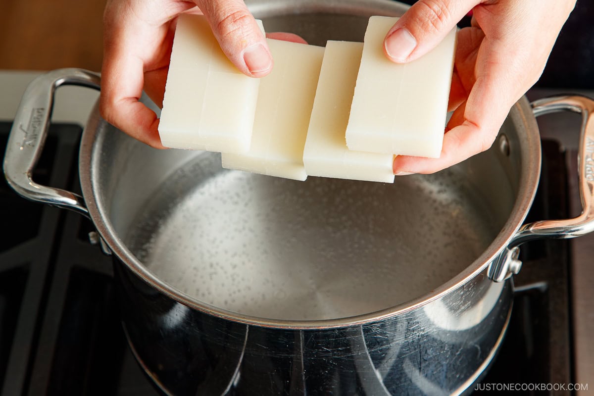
Input: Relative to the camera, is the pot rim at (449, 285) nearer than point (56, 250)?
A: Yes B: No
Output: A
Input: At what distance from the camera does the kiri mochi at (282, 113) appear?
A: 47 cm B: 134 cm C: 79 cm
Output: A
Input: Is the camera closer to point (564, 247) than to point (329, 98)?
A: No B: Yes
Output: A
Input: Camera distance of point (90, 287)?
A: 200 cm B: 53 cm C: 82 cm D: 128 cm
Output: B
